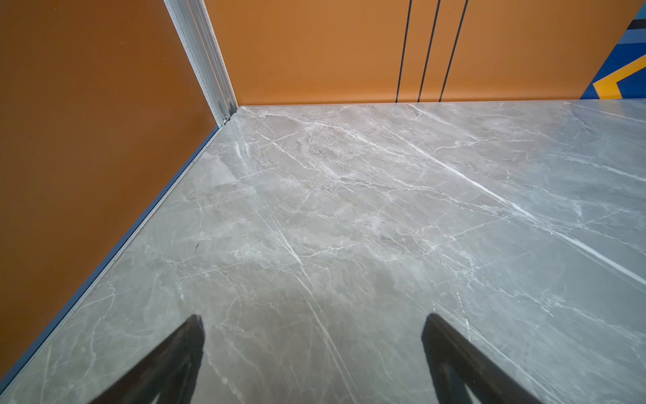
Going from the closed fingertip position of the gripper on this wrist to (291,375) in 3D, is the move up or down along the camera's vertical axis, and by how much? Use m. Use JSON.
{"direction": "down", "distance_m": 0.058}

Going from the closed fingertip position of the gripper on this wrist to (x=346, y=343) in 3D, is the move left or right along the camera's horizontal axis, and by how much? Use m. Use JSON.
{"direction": "right", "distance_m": 0.022}

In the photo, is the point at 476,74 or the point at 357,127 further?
the point at 476,74

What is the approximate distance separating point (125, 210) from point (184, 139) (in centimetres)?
14.5

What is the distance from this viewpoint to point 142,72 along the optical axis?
0.31 meters

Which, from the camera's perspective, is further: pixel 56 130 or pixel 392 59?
pixel 392 59

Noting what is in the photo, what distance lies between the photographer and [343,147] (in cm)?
30.9

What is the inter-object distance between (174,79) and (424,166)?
1.293 ft

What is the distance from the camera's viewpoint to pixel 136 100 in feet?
1.01

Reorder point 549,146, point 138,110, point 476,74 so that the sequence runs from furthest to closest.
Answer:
point 476,74 → point 138,110 → point 549,146

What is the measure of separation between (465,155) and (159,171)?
16.80 inches

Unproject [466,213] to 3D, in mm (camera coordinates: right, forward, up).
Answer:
(145, 217, -14)

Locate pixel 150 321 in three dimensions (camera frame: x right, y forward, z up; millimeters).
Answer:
(-133, 183, -93)

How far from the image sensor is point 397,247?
201 millimetres

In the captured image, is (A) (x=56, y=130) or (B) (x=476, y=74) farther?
(B) (x=476, y=74)

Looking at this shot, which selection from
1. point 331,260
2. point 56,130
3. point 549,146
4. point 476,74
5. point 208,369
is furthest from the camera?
point 476,74

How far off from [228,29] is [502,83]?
18.12 inches

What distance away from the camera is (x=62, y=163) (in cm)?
23.5

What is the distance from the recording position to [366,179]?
0.862 feet

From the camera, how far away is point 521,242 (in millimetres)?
192

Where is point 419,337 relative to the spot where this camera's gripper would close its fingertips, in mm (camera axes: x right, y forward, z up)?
(72, 61, -38)

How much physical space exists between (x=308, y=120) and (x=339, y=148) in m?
0.09

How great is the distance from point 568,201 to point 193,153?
1.670 ft

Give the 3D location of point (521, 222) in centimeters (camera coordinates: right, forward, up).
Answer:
(18.6, 20.4, -2.0)

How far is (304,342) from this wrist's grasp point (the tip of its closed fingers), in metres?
0.08

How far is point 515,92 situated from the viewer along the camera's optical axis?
0.37 meters

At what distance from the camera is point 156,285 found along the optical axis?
0.20m
